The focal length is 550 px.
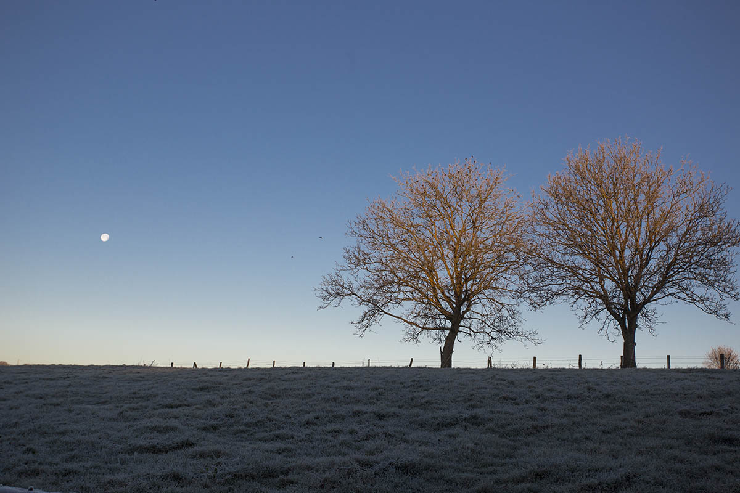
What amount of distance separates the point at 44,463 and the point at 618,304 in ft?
93.5

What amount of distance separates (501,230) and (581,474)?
23.7 metres

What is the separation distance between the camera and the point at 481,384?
67.2 ft

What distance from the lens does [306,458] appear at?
40.5 ft

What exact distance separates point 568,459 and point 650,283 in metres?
21.9

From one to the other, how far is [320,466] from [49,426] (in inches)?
366

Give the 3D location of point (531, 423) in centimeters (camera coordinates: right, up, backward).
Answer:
(433, -475, -1479)

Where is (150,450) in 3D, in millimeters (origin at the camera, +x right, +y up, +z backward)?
(-5390, -5026, -13531)

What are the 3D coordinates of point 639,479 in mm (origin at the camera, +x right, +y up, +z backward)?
(5024, -4357, -10273)

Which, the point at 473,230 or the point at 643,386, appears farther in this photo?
the point at 473,230

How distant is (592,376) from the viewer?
71.2 ft

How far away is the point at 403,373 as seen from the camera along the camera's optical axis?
2466cm

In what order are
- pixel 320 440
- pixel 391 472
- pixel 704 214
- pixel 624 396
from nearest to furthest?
pixel 391 472, pixel 320 440, pixel 624 396, pixel 704 214

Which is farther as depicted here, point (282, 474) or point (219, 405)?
point (219, 405)

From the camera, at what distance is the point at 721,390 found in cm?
1767

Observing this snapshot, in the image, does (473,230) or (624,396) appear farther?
(473,230)

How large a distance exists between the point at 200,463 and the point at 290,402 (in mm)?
6526

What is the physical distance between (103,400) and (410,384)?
37.2 feet

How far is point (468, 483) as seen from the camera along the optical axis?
10.6m

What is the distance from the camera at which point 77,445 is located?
1399 cm

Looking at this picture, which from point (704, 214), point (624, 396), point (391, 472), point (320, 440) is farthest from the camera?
point (704, 214)

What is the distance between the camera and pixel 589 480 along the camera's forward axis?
10195 mm

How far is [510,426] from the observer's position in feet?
48.3
